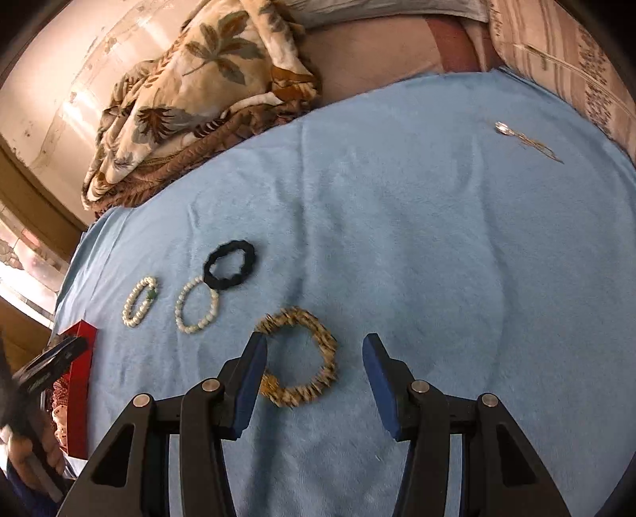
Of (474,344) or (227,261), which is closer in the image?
(474,344)

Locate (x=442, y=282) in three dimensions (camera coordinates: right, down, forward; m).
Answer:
(0.081, 0.004, 0.138)

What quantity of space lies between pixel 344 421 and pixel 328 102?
18.60 inches

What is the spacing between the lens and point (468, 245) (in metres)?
0.141

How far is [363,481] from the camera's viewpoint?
9.6 cm

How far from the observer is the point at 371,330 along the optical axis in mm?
143

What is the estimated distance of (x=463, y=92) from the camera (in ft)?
0.771

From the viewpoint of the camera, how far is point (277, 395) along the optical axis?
0.131 meters

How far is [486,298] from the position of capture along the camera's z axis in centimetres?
12.1

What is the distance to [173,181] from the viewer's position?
44.7cm

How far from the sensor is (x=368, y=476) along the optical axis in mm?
97

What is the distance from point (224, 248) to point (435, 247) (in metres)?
0.191

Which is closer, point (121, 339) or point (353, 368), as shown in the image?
point (353, 368)

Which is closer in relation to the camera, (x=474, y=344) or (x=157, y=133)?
(x=474, y=344)

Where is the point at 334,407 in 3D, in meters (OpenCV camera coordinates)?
(0.012, 0.076, 0.127)

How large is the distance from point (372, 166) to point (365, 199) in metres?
0.047

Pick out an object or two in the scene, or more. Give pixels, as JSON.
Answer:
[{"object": "gold bracelet", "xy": [298, 358]}, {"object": "smaller pearl band", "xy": [196, 304]}]

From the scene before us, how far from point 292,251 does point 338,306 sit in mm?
66
